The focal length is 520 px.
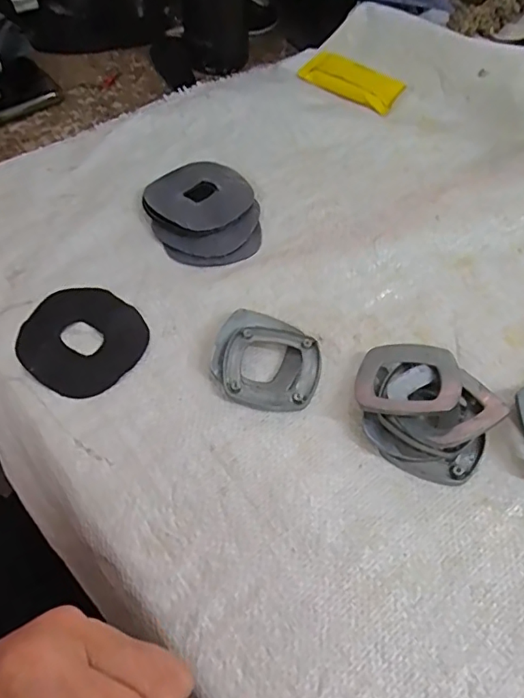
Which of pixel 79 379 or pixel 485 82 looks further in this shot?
pixel 485 82

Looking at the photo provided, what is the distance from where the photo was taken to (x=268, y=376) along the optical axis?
1.140 ft

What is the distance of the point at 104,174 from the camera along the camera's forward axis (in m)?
0.444

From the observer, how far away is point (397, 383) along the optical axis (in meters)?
0.322

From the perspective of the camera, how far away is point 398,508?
300 mm

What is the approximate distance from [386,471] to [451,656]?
9.8 cm

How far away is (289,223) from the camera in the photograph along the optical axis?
425 millimetres

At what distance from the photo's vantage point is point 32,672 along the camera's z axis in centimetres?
16.2

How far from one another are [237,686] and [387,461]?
0.474ft

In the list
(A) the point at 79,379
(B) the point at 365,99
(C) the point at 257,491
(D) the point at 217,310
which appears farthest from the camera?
(B) the point at 365,99

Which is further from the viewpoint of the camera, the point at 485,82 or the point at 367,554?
the point at 485,82

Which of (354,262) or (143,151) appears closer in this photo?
(354,262)

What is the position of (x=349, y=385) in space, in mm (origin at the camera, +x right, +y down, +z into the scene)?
(57, 24, 340)

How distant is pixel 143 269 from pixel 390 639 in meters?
0.286

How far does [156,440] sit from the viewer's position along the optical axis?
1.030 feet

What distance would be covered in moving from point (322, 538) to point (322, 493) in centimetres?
2.5

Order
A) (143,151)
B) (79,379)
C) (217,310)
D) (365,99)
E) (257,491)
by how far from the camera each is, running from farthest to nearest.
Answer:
(365,99)
(143,151)
(217,310)
(79,379)
(257,491)

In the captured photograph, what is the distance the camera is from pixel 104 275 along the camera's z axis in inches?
15.06

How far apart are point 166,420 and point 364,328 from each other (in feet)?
0.502

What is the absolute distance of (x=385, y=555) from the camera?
28.7 centimetres

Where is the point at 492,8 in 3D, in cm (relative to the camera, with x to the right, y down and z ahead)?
(25.2, -37.2, 56.9)

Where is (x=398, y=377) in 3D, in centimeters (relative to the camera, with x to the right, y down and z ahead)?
(8.5, 1.8, 32.5)

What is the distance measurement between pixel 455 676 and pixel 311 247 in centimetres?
28.9
